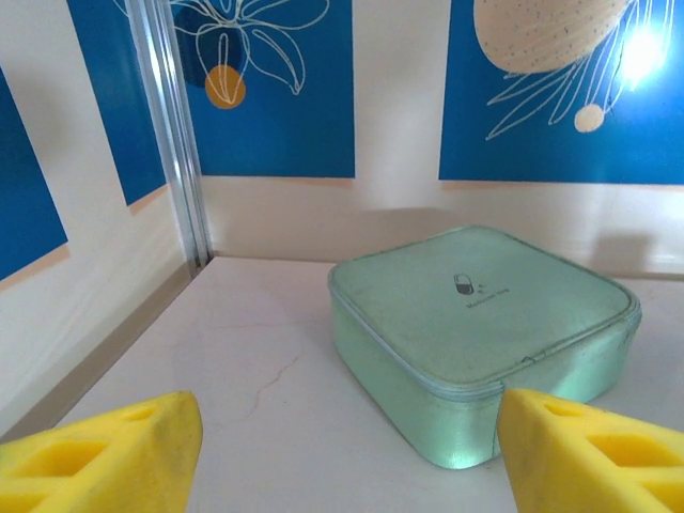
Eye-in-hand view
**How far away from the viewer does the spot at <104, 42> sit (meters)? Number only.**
0.495

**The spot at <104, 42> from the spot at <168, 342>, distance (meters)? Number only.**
0.366

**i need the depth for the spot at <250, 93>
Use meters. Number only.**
0.602

